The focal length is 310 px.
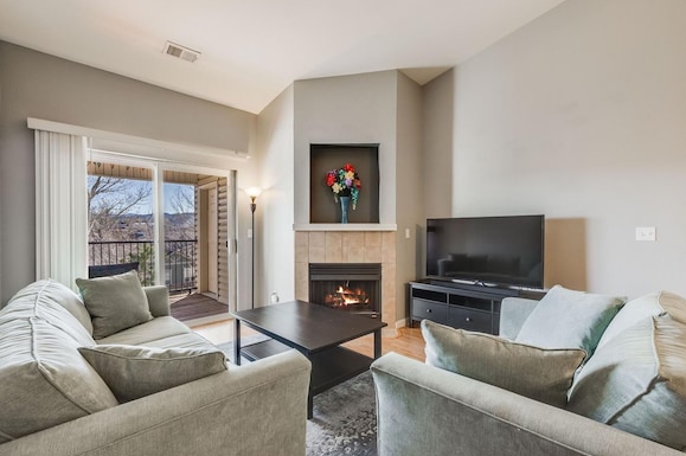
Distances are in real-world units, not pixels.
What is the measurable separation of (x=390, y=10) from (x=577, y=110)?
1.90 metres

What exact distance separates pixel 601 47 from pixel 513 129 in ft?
2.91

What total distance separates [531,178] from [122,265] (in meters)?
4.40

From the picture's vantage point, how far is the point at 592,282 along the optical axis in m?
2.75

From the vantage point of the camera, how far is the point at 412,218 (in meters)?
3.94

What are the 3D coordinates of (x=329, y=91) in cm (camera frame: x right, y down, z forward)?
(-15, -160, 365)

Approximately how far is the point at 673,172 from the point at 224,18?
3.68 metres

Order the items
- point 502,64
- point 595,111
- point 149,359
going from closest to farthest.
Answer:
1. point 149,359
2. point 595,111
3. point 502,64

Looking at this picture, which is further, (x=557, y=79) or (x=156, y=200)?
(x=156, y=200)

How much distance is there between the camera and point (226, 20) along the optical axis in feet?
8.34

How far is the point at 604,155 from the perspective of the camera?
8.82ft

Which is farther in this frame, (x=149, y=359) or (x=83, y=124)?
(x=83, y=124)

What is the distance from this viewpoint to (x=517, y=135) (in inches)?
127

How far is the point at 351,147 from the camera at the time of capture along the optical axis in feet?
12.8

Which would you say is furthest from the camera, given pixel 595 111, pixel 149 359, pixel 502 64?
pixel 502 64

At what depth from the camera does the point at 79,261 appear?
2889 mm

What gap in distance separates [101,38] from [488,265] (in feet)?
13.4

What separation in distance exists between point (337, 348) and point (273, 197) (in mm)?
2180

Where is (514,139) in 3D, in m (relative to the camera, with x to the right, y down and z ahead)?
(1.79, -0.93, 3.25)

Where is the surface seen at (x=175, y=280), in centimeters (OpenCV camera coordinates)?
(-220, 69, 409)

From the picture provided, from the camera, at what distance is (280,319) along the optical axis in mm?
2429

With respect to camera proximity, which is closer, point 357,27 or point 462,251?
point 357,27

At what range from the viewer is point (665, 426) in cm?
73
